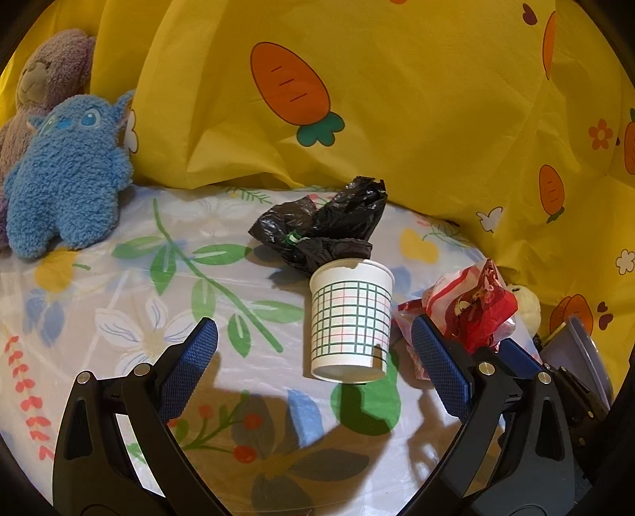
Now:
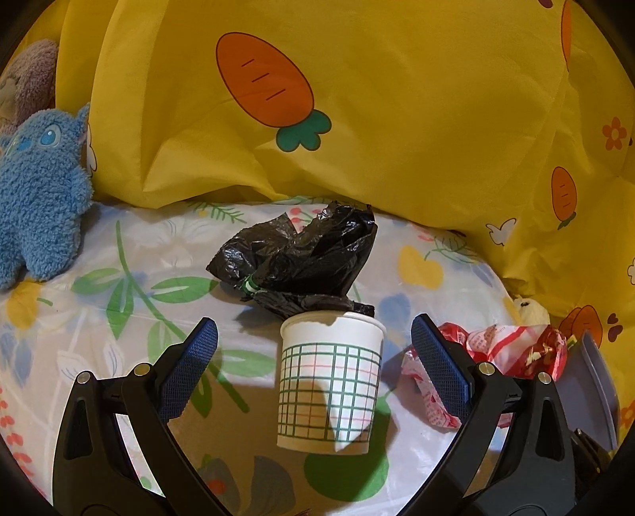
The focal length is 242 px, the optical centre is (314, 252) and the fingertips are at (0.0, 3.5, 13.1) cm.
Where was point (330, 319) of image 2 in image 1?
[353, 264]
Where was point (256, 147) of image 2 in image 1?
[278, 141]
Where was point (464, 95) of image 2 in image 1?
[457, 102]
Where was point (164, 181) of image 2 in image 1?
[203, 164]
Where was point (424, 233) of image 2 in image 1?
[422, 219]
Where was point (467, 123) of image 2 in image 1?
[459, 125]
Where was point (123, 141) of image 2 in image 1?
[171, 127]
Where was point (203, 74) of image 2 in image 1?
[238, 76]
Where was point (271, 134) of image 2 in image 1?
[292, 131]
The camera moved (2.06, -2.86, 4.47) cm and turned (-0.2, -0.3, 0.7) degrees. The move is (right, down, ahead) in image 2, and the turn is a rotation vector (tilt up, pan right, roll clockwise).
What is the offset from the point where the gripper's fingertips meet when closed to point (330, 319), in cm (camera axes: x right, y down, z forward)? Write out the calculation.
Same point in image 1: (353, 264)
Lens distortion: small
Corrected for the turn = (353, 264) rotated by (0.2, 0.3, -0.7) degrees = (354, 263)
Disparity in y = 263 - 319 = -56 px
Pixels from centre = 263 - 252 = 11 px
Depth = (focal length * move down - pixels from centre * move ahead) / disparity = (242 * (-2.86) - 11 * 4.47) / (-56) = (-692.12 - 49.17) / (-56) = -741.29 / (-56) = 13.2 cm
Right of the camera = (x - centre x) * depth / focal length = (330 - 314) * 13.2 / 242 = 0.9 cm
Down from the camera = (y - centre y) * depth / focal length = (319 - 252) * 13.2 / 242 = 3.7 cm
From the fingertips = (right, down, depth) - fingertips = (0.9, 3.7, 13.2) - (0.0, 3.5, 13.1) = (0.9, 0.2, 0.1) cm
Would the fingertips close on that exact spot? yes
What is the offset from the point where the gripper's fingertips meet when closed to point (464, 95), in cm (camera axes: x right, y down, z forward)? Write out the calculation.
Same point in image 1: (457, 102)
Lens distortion: too large to triangulate
Estimated depth ≈ 16.1 cm
Right of the camera ≈ 14.4 cm
Down from the camera ≈ -15.1 cm
From the fingertips = (right, down, depth) - fingertips = (14.4, -15.1, 16.1) - (0.0, 3.5, 13.1) = (14.4, -18.6, 3.0) cm
Would the fingertips close on that exact spot? no
